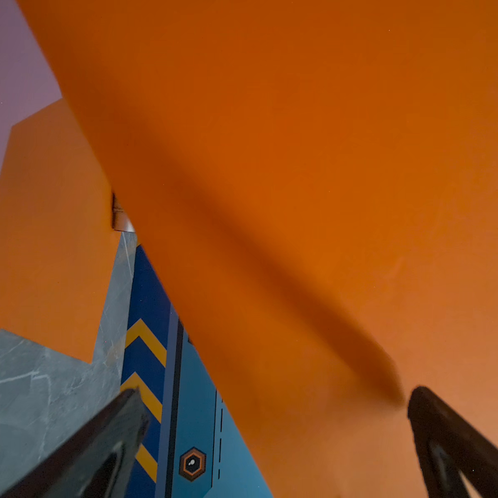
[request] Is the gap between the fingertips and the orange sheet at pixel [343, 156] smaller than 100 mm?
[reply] Yes.
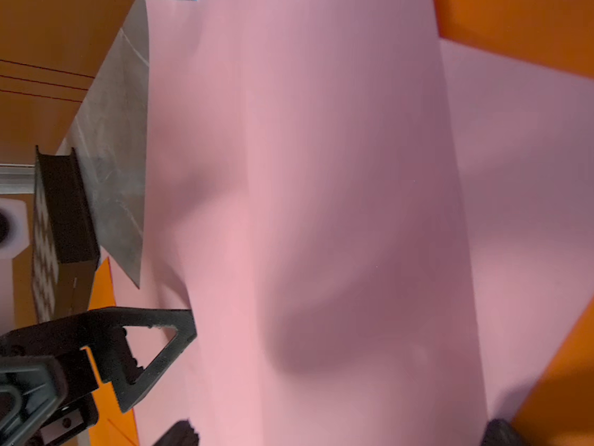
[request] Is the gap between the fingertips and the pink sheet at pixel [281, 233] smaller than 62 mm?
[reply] No.
